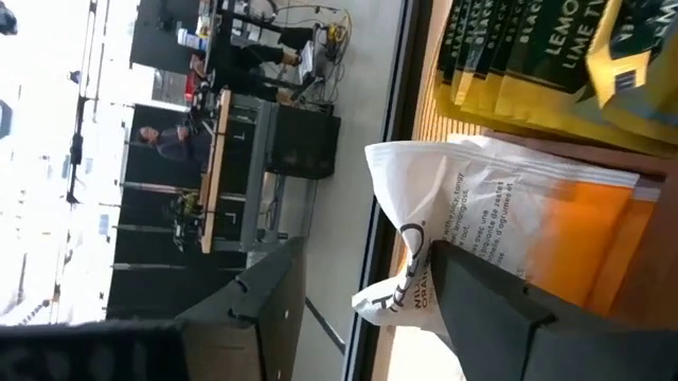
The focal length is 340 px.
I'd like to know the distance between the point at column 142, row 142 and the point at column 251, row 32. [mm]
1647
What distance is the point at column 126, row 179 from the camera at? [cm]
350.7
